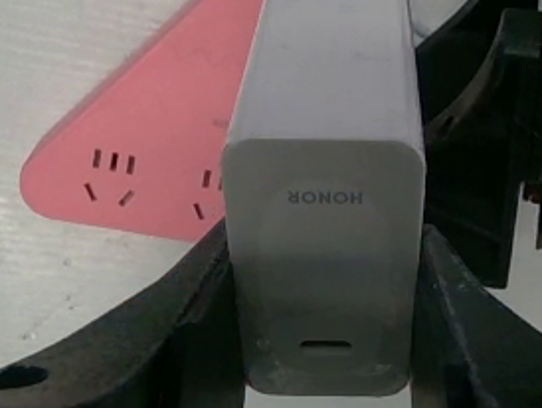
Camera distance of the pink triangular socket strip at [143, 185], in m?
Close to 0.314 metres.
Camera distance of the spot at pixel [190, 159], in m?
Close to 0.310 metres.
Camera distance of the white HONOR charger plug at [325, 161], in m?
Close to 0.107 metres.
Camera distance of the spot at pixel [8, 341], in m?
Close to 0.357 metres.
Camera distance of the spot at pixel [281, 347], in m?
Close to 0.132 metres.
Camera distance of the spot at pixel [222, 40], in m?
Close to 0.291 metres.
